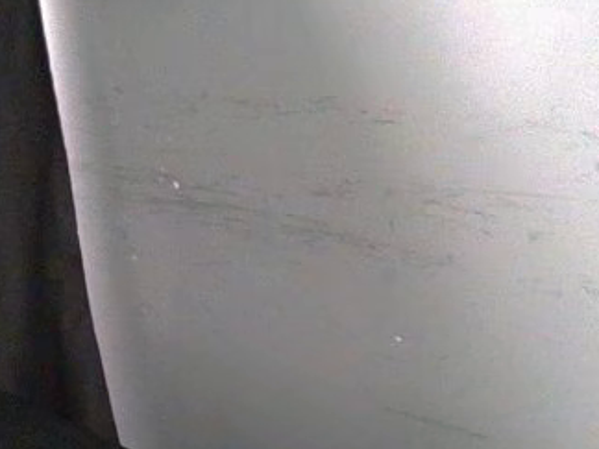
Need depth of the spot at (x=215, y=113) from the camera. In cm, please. 88.3 cm.
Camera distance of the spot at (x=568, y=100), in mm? 670 mm.
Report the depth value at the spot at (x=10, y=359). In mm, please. 993 mm.
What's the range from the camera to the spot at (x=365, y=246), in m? 0.809 m.
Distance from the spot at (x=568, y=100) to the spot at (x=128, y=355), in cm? 70.9 cm.
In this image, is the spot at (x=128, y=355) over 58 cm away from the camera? Yes.
